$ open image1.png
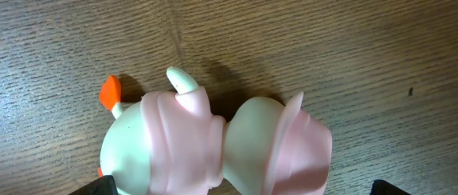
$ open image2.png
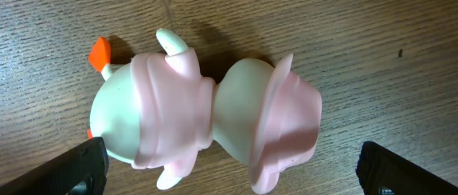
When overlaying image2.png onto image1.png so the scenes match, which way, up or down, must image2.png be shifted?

down

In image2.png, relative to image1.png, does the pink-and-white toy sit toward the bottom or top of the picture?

top

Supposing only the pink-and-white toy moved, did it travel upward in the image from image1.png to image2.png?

yes

